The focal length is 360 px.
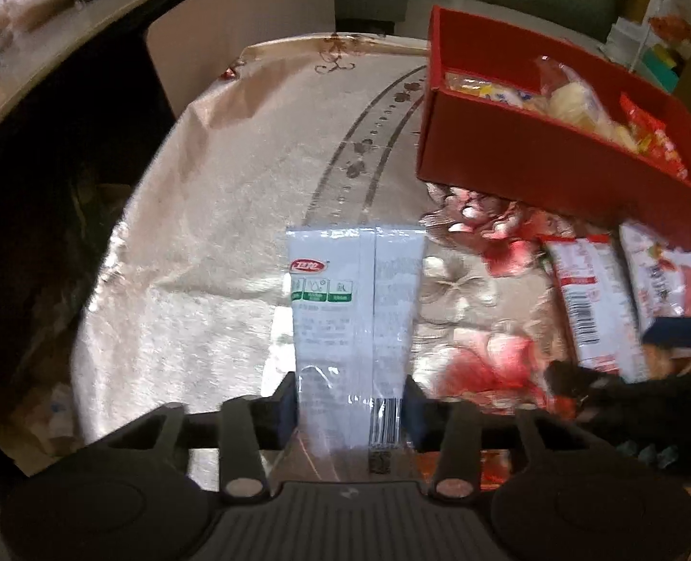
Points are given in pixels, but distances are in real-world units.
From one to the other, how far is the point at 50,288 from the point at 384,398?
11.30 inches

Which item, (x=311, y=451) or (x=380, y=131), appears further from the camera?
(x=380, y=131)

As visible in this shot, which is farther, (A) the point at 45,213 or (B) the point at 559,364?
(A) the point at 45,213

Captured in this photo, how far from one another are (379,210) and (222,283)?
3.93 inches

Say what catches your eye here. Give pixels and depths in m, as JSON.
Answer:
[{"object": "tall white snack packet", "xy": [353, 310], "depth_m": 0.147}]

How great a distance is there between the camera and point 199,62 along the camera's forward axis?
0.819ft

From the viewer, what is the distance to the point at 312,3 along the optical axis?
48.0 cm

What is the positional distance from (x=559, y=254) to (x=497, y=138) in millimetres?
78

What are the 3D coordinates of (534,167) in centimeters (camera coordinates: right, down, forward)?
(11.3, -7.0, 18.7)

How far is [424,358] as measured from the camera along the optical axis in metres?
0.170

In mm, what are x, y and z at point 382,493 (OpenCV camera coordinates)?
(7, 40, 58)

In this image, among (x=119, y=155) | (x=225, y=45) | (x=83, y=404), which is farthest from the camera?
(x=225, y=45)

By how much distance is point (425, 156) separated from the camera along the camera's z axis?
0.672 feet

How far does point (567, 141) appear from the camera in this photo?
163mm

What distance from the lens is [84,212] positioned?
9.63 inches

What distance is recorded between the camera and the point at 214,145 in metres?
0.235

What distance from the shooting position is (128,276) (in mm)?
180

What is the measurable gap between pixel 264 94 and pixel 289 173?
3.85 inches
